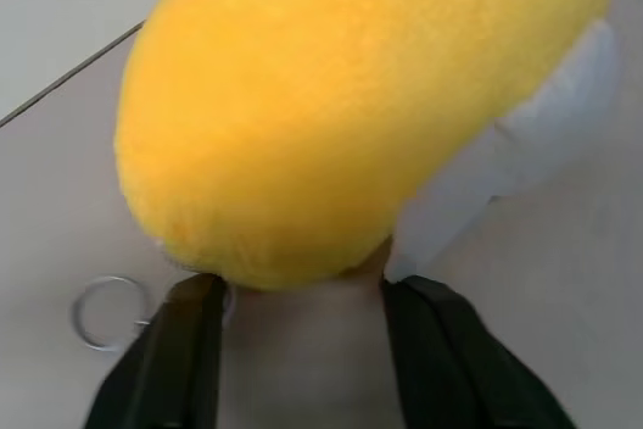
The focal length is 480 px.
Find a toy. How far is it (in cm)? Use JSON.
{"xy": [318, 110], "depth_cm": 7.0}
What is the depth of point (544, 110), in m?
0.080
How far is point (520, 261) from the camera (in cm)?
10.0
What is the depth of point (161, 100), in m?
0.077
